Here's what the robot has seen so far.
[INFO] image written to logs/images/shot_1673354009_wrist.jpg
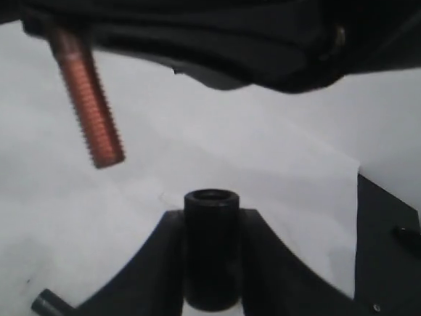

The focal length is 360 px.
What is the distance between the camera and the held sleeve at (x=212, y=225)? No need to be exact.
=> 4in
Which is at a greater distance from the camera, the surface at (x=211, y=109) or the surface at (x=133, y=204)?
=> The surface at (x=211, y=109)
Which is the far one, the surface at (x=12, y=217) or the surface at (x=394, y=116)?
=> The surface at (x=394, y=116)
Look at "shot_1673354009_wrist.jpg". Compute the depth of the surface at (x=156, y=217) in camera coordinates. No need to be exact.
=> 15in
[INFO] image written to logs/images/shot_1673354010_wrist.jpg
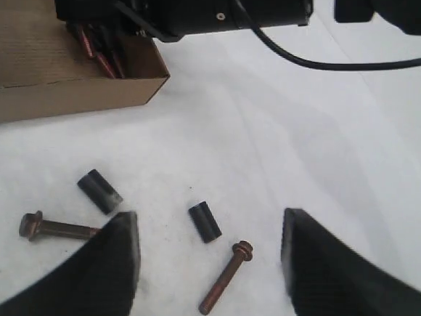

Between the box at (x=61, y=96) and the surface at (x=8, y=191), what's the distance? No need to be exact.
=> 3in
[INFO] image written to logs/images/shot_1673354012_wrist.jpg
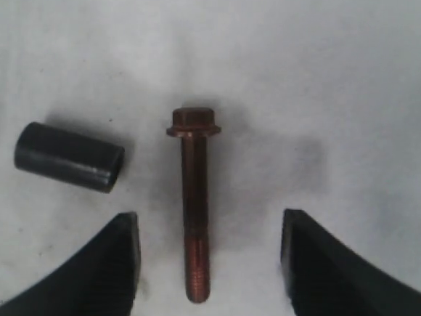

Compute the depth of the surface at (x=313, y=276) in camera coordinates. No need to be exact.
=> 4in
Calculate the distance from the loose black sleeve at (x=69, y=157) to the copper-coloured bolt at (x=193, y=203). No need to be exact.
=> 2in
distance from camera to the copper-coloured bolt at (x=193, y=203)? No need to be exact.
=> 5in
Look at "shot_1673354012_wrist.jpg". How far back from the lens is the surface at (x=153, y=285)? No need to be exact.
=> 6in
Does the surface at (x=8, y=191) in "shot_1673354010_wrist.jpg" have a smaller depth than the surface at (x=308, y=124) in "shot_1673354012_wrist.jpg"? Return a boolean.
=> False
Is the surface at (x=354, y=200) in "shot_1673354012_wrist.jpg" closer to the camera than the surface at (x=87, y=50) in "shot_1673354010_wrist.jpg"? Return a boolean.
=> True
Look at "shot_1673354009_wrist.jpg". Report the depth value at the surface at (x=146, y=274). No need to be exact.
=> 3in
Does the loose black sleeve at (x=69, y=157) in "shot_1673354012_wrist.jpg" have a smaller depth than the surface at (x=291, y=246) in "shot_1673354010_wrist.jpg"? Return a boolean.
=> False
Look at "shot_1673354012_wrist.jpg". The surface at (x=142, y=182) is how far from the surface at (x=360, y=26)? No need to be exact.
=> 4in
